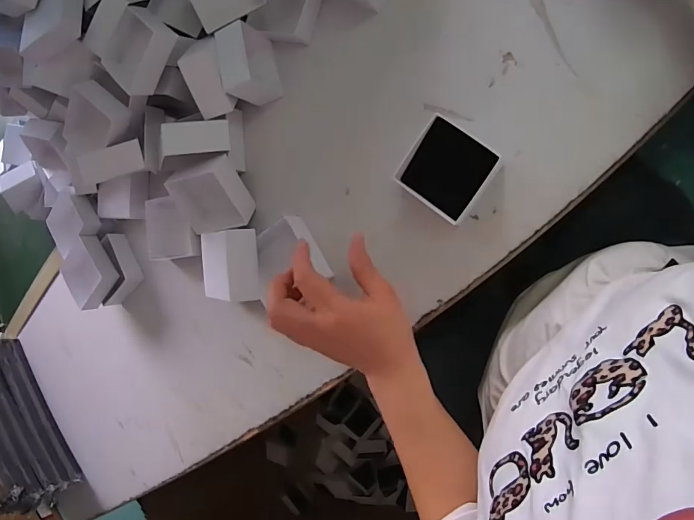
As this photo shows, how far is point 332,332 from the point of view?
39.6 cm

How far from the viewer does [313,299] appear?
39.5 cm

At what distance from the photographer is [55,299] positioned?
0.704 meters

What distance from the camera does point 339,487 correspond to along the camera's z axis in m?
1.267

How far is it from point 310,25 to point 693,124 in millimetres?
1033

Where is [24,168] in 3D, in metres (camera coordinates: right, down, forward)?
(-0.569, -0.136, 0.656)

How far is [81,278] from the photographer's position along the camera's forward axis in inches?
22.70

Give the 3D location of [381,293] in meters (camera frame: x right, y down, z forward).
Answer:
(0.031, 0.030, 0.412)

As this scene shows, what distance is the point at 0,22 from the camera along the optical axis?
1.438 ft

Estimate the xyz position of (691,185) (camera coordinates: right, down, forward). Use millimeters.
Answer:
(915, -164, 969)

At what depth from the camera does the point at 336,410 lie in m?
1.243

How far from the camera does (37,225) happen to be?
0.723 metres

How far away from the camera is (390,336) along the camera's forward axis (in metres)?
0.401
